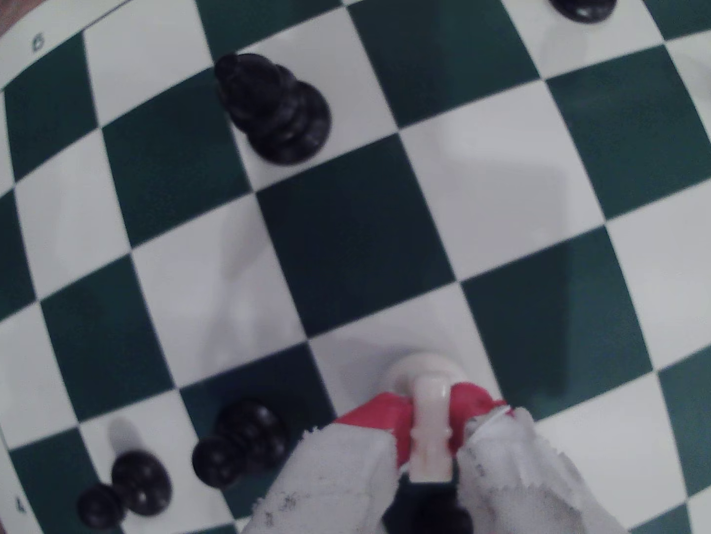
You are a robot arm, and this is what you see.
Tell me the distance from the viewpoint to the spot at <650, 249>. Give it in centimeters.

12.9 cm.

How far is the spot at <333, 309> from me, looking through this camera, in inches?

5.5 in.

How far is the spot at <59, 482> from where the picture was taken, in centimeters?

15.2 cm.

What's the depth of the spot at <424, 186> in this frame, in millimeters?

138 mm.

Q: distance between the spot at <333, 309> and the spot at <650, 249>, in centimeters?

7.6 cm.

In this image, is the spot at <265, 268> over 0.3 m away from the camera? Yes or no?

No.

